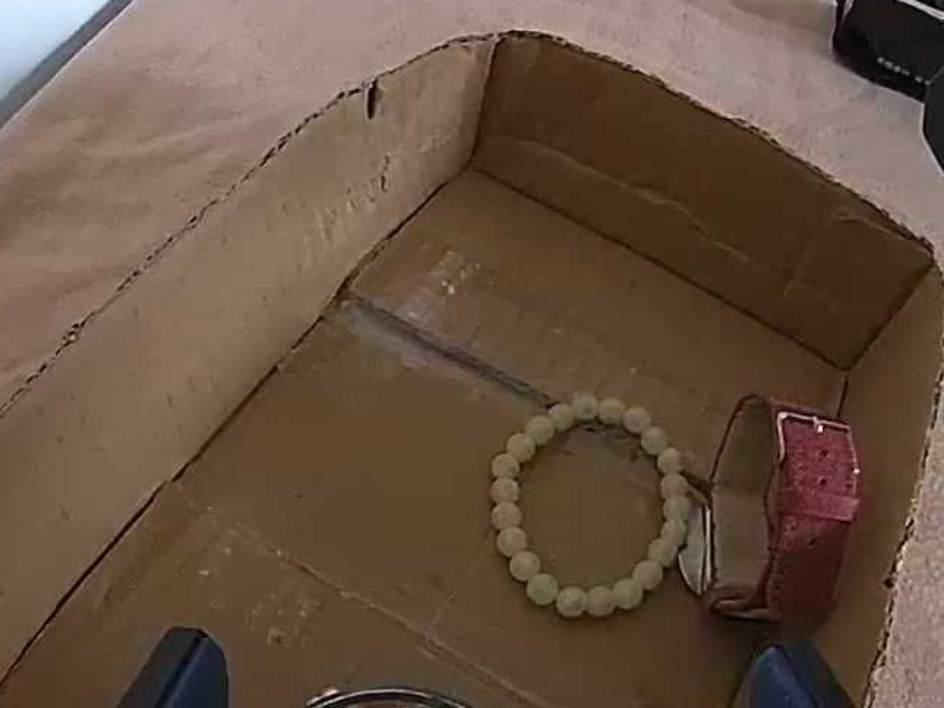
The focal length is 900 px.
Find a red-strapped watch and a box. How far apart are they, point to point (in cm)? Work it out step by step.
Red-strapped watch: pixel (773, 530), depth ≈ 19.3 cm
Box: pixel (253, 451), depth ≈ 23.4 cm
Difference in the image plane ≈ 12.6 cm
Depth difference = 23.4 - 19.3 = 4.1 cm
Total distance = √(difference in the image plane² + depth difference²) = √(12.6² + 4.1²) = 13.3 cm
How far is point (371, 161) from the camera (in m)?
0.255
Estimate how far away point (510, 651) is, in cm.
21.2
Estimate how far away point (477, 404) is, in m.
0.252
